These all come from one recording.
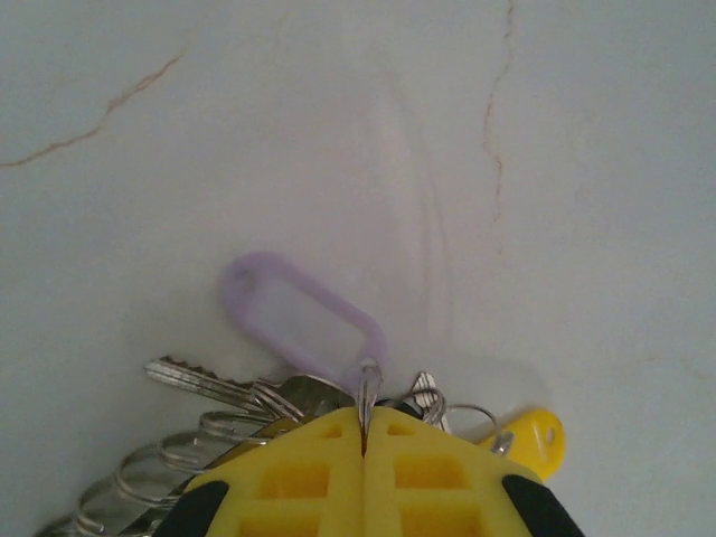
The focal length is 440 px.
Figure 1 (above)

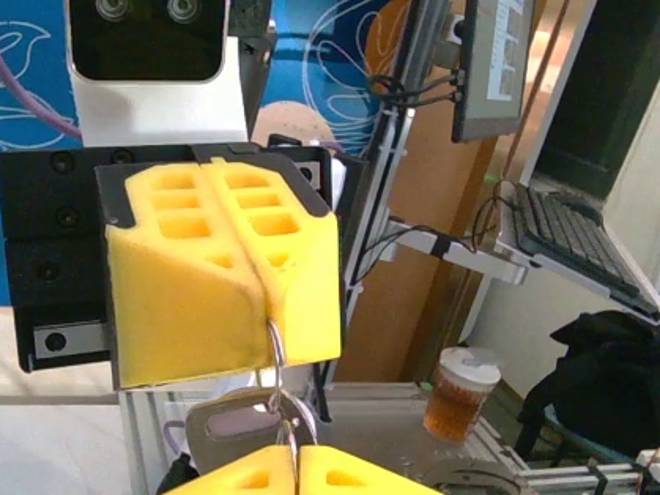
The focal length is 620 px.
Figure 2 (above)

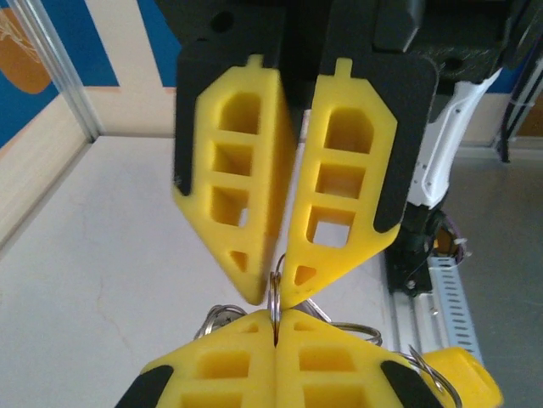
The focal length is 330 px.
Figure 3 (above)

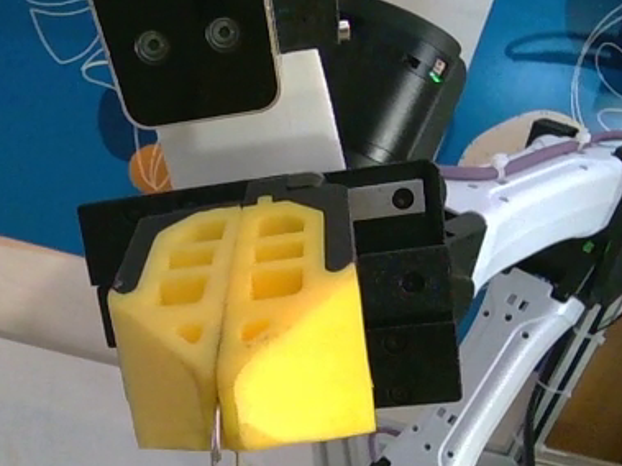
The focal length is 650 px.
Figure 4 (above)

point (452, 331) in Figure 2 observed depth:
1280 mm
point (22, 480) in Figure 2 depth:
662 mm
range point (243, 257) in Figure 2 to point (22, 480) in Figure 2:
679 mm
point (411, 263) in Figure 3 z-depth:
554 mm
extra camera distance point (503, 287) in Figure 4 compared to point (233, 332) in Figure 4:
410 mm
